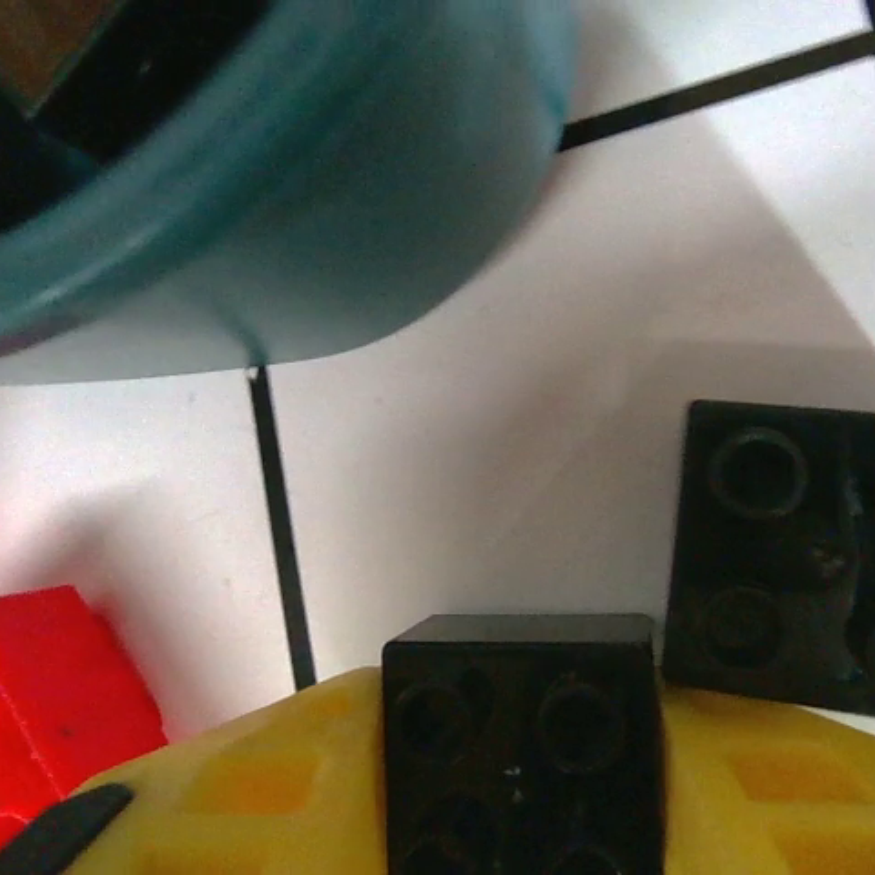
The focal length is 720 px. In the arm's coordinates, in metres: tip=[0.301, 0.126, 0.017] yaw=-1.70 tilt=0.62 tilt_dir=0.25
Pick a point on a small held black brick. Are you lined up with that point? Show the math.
Small held black brick: at (524, 739)
Where the gripper would land, going straight down: (520, 711)
Error right in the image ≈ 0.003 m
Error up in the image ≈ -0.001 m
Image right, in the arm's axes = (cos(yaw), sin(yaw)) = (cos(-1.70), sin(-1.70)) = (-0.129, -0.992)
Image up, in the arm's axes = (-sin(yaw), cos(yaw)) = (0.992, -0.129)
Move = error right × image right + error up × image up = 0.003 × (-0.129, -0.992) + (-0.001) × (0.992, -0.129) = (-0.001, -0.003) m
Goal = tip + move = (0.301, 0.126) + (-0.001, -0.003) = (0.300, 0.123) m
Distance to move = √((-0.001)² + (-0.003)²) = 0.003 m
Lined up (within 0.02 m)? 0.003 < 0.02, so yes
